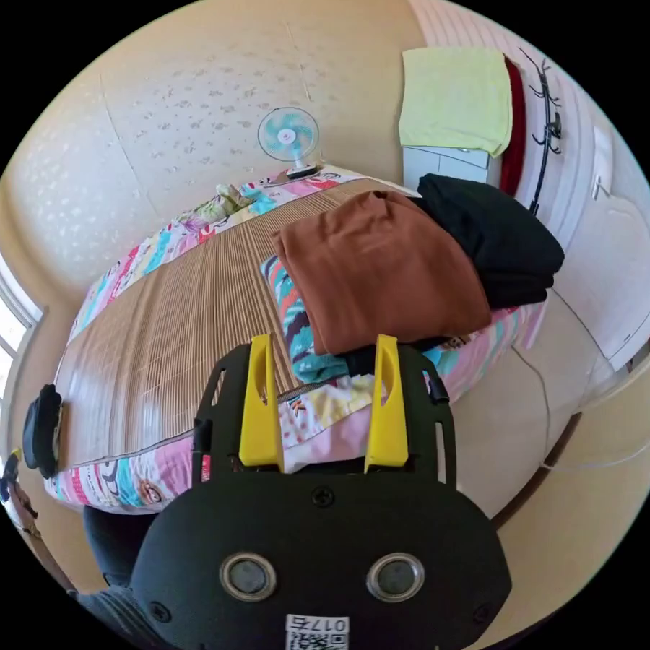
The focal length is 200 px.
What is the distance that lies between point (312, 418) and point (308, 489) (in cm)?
28.1

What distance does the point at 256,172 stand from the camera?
1.420 m

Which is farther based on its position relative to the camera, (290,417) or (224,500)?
(290,417)

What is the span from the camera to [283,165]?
1461 mm

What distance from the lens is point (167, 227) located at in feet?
4.303

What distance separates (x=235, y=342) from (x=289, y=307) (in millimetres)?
180

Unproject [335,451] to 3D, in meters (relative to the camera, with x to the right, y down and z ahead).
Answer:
(0.017, 0.195, 0.275)

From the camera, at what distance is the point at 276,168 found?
145.7 cm

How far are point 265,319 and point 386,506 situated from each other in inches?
18.18

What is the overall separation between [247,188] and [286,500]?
1879mm

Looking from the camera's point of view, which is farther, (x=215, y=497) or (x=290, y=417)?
(x=290, y=417)

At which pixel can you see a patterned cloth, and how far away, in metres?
(297, 326), 0.338 metres

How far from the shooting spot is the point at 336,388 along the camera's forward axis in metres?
0.326

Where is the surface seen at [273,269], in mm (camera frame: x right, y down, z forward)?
(-122, -134, 465)

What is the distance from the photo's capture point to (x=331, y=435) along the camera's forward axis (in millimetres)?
286

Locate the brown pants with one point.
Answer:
[377, 271]

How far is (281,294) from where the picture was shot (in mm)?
394

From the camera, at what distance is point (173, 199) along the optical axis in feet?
4.063
